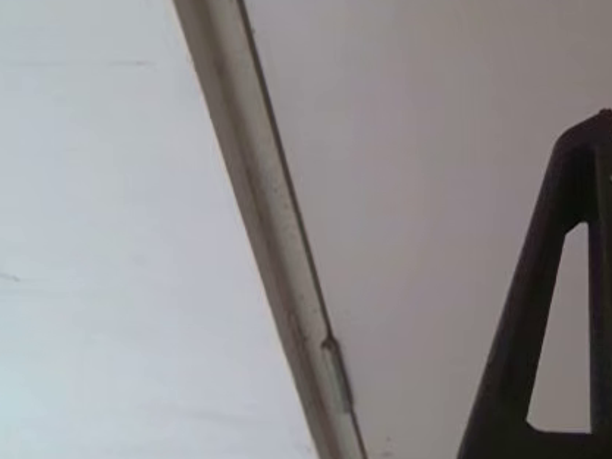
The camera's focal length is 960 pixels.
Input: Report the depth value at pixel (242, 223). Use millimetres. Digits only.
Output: 795
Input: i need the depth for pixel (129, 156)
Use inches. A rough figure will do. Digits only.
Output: 30
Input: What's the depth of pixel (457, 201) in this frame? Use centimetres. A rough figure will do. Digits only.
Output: 77
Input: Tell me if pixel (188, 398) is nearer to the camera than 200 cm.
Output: Yes.
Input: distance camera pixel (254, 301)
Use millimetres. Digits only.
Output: 862
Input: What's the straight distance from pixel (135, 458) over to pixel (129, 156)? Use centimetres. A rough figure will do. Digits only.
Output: 43
